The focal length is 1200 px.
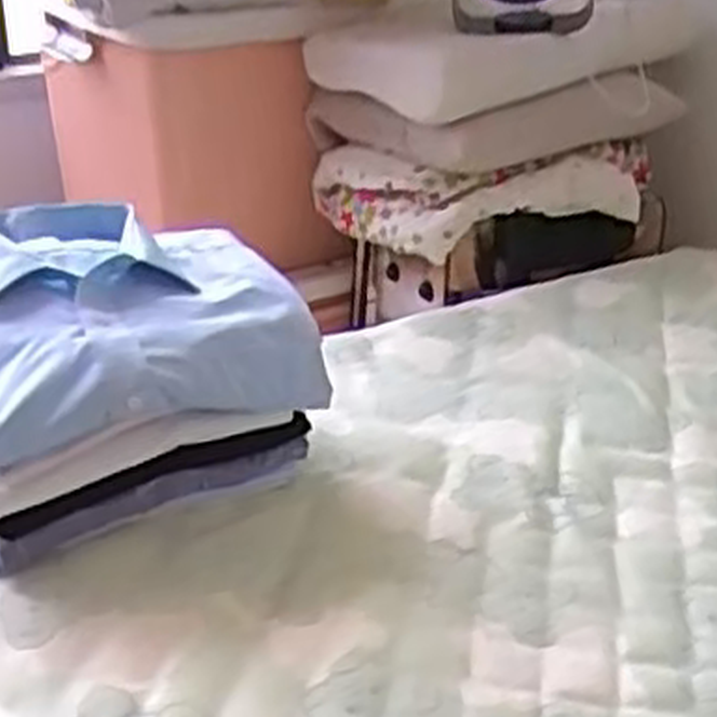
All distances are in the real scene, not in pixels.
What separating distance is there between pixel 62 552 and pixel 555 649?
38.4cm

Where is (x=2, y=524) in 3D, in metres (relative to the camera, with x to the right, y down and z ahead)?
(-0.266, 0.124, 0.895)

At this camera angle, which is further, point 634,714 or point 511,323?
point 511,323

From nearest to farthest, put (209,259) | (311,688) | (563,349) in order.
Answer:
1. (311,688)
2. (209,259)
3. (563,349)

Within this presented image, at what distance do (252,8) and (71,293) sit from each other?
0.846 m

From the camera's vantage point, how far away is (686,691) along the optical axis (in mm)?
837

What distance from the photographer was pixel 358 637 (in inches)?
34.05

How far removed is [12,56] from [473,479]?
1243 mm

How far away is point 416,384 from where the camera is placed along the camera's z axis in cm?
126.8

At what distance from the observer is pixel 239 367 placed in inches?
37.33

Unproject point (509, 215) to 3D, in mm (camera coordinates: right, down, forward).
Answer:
(202, -192, 1611)

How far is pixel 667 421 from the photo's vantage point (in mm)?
1207

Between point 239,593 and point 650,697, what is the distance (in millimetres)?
312

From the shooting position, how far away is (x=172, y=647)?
839 mm

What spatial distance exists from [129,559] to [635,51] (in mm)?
1111

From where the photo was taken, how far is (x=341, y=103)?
1.629 metres

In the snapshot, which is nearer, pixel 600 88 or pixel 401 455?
pixel 401 455

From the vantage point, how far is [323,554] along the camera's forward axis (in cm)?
96.6

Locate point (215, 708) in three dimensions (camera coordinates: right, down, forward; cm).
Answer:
(-9.4, 23.1, 78.2)

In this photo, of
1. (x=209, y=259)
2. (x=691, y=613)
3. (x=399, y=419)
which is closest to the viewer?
(x=691, y=613)

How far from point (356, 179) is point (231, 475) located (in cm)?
76.7

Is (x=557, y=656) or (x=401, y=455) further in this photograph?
(x=401, y=455)

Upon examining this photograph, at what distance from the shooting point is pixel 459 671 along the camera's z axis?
2.745 feet
